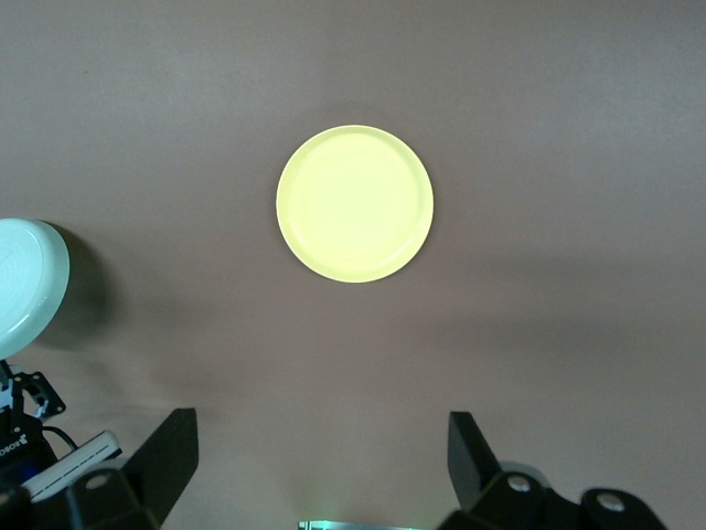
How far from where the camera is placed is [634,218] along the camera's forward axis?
1.665 ft

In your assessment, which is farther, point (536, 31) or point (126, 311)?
point (126, 311)

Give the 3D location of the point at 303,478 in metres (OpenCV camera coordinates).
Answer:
(-0.076, 0.308, 0.618)

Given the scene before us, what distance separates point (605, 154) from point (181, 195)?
0.509 meters

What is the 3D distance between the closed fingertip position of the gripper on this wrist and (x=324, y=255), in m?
0.379

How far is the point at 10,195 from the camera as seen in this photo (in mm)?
537

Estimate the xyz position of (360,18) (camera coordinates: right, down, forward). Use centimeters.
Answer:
(0.5, -27.6, 47.1)

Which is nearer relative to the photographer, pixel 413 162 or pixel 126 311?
pixel 413 162

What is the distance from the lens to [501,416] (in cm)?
57.8

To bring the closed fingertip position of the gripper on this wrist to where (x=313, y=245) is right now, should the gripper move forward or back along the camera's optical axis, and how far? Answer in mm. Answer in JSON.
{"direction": "forward", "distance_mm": 369}

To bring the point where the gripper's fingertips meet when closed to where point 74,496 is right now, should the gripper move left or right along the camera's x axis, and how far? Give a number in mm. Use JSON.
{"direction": "left", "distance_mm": 57}

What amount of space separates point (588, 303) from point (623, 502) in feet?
1.638

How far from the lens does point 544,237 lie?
1.702 feet

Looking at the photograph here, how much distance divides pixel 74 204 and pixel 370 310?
0.399 m

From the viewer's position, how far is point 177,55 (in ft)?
1.603

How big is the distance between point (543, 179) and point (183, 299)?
475mm

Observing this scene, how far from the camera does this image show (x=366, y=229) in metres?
0.525

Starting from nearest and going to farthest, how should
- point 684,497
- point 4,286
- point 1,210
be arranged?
point 4,286 < point 1,210 < point 684,497

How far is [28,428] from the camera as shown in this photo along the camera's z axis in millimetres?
422

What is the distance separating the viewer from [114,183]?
1.731ft

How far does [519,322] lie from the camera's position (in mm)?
545

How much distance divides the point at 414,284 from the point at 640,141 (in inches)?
12.13

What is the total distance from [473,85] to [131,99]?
0.401 metres

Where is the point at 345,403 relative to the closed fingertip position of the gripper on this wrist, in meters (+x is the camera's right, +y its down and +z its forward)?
(-0.003, 0.128, 0.422)

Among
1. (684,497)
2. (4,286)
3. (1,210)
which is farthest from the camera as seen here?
(684,497)

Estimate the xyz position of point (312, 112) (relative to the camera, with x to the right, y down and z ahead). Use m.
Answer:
(-0.050, -0.180, 0.497)
